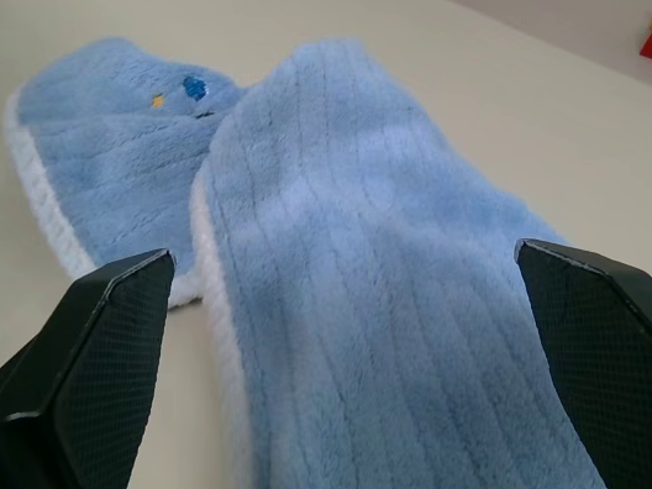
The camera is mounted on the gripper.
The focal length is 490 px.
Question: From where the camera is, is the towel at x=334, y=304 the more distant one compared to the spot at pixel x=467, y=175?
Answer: no

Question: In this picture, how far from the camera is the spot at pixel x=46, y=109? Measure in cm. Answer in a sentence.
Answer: The camera sees the spot at pixel x=46, y=109 at a depth of 20.8 cm.

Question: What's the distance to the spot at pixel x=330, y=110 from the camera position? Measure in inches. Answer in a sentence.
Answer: In this image, the depth of the spot at pixel x=330, y=110 is roughly 7.4 in.

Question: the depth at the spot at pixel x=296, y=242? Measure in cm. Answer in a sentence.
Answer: The spot at pixel x=296, y=242 sits 15.3 cm from the camera.

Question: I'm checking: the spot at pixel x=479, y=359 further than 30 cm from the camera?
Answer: no

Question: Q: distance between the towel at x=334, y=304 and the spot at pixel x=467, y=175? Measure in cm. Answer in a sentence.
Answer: Going straight from the towel at x=334, y=304 to the spot at pixel x=467, y=175 covers 8.1 cm.

